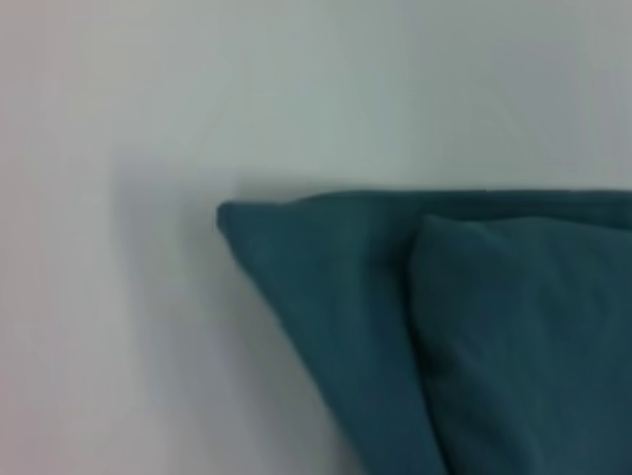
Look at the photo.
between pixel x=314, y=61 and pixel x=185, y=395 which is further from camera
=> pixel x=314, y=61
Tell me the distance between pixel x=218, y=57 and pixel x=314, y=61.
=> about 3.5 centimeters
Give me the depth of pixel x=207, y=135.
=> about 25.2 centimeters
What's the camera depth reading for pixel x=194, y=446?
=> about 22.1 centimeters
Can you tell how far pixel x=218, y=57 is from the camera?
=> about 26.3 centimeters
